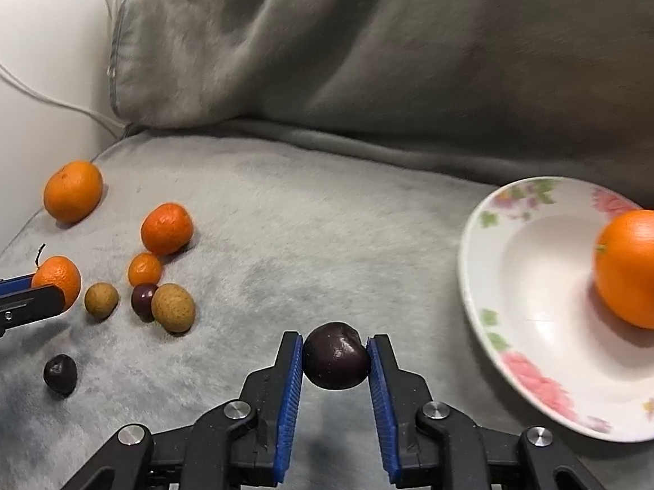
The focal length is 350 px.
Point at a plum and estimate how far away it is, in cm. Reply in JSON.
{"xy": [336, 359], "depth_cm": 11.0}
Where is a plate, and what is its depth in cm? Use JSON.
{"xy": [611, 379], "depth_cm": 13.1}
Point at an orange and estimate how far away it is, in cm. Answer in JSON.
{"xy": [73, 191], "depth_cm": 27.1}
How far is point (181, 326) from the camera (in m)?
0.187
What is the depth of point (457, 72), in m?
0.200
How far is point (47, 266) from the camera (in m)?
0.159
